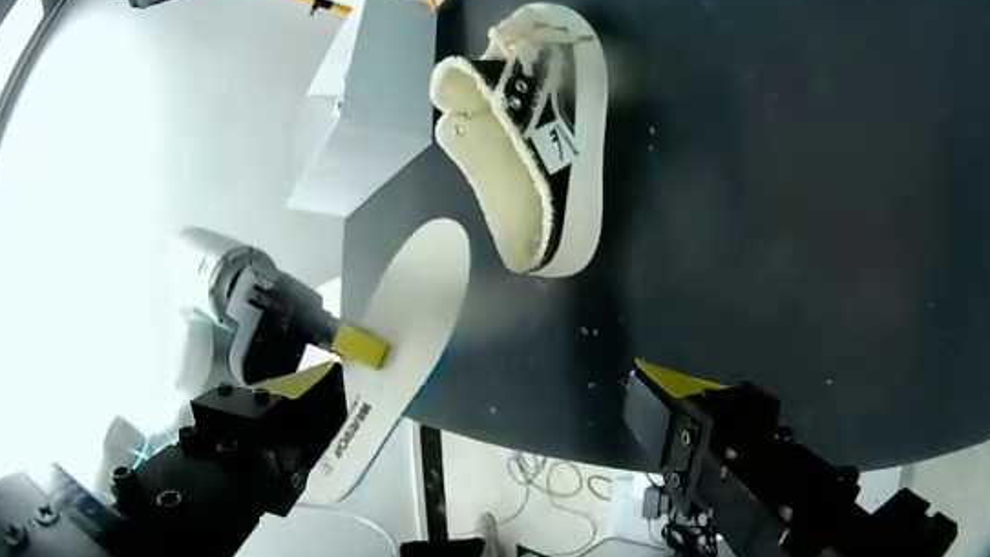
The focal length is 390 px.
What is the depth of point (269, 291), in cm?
28.4
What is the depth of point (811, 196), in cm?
16.6
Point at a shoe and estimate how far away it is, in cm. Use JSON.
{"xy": [525, 106], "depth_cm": 26.3}
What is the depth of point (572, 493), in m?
1.058
